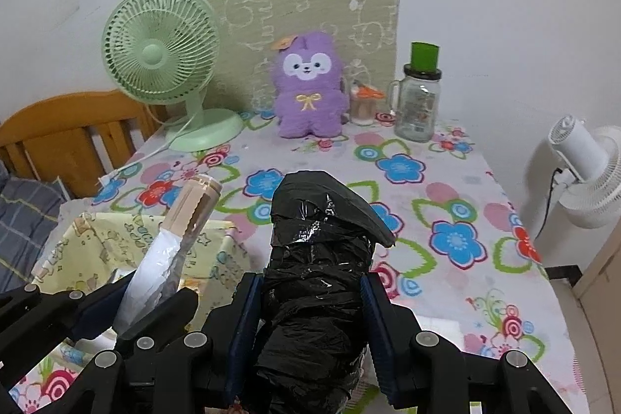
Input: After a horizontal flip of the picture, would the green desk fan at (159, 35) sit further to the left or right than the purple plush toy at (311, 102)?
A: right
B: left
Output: A: right
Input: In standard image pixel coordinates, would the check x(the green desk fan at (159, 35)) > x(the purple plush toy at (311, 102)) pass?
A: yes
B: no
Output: B: no
